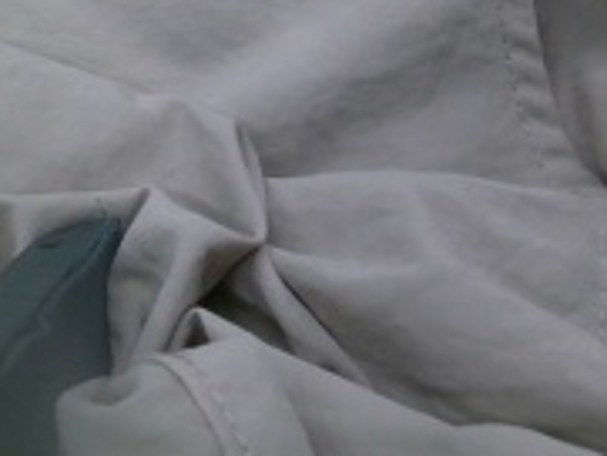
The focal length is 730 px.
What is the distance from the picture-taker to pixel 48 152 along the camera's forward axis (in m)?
0.122

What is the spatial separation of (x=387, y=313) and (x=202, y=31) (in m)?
0.080

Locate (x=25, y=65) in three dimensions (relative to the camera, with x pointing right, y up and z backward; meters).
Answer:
(-0.052, 0.031, -0.138)

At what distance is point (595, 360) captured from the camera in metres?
0.084

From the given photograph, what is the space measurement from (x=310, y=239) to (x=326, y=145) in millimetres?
23

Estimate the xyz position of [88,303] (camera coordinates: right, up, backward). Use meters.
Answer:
(-0.025, -0.009, -0.086)

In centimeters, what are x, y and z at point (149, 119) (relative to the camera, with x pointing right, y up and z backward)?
(-2.6, 1.8, -12.2)

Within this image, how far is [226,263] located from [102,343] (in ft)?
0.066

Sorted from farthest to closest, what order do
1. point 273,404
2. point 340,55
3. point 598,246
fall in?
1. point 340,55
2. point 598,246
3. point 273,404

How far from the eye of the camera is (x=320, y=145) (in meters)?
0.123

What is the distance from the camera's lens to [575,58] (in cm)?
12.0

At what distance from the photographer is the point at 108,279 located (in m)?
0.094

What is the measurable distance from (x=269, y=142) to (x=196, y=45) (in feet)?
0.118

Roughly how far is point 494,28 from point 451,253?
51mm

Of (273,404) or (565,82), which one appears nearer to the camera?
(273,404)

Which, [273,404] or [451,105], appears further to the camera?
[451,105]

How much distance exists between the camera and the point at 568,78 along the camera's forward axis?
0.392ft

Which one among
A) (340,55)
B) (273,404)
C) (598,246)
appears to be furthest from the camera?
(340,55)

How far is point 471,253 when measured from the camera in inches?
3.91

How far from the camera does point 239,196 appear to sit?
11.1cm

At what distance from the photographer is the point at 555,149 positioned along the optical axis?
0.377 ft

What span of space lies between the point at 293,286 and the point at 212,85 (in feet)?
0.171

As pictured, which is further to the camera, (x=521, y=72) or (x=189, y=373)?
(x=521, y=72)
